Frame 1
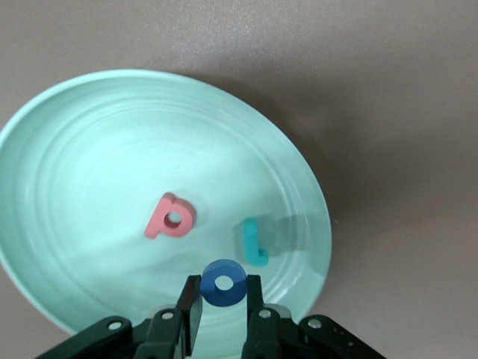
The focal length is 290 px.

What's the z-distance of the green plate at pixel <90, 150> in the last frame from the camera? Around 16.6 centimetres
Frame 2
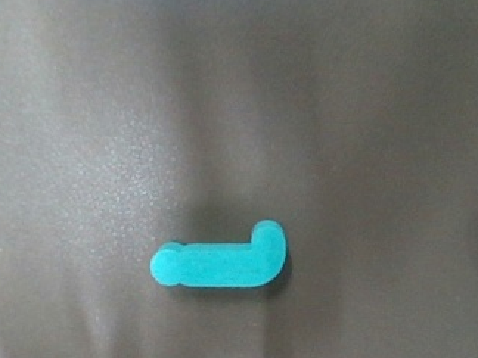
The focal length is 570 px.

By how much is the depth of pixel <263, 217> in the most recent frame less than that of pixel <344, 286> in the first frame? 5.6 centimetres
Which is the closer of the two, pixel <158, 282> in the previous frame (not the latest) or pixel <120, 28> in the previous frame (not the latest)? Pixel <120, 28> in the previous frame (not the latest)
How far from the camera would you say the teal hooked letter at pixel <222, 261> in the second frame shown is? Around 13.9 centimetres
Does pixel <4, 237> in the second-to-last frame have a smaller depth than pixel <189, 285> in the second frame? No
